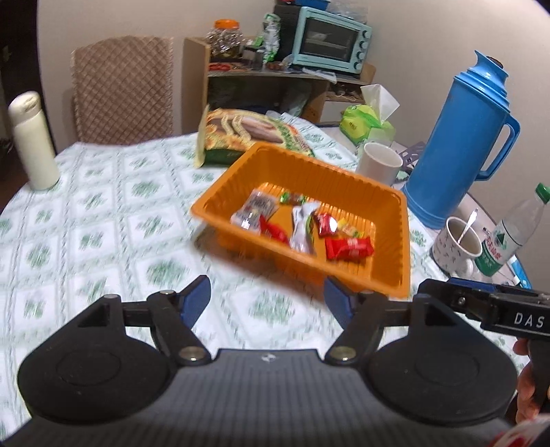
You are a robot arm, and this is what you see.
If the red snack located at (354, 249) were used as a stand-in for the size of the orange plastic tray located at (375, 208), would that underestimate or overestimate the size of the orange plastic tray located at (375, 208)?
Underestimate.
Putting the red snack into the spot the white mug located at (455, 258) currently occupies means moving it which way in the image, right or left?
Right.
If you cut the photo vertically between the red snack and the white mug, would the white mug be on the right-hand piece?
Yes.
After setting the jaws for the orange plastic tray located at (375, 208) and then reaching for the red snack, is the jaw gap too narrow or too wide?
Too wide.
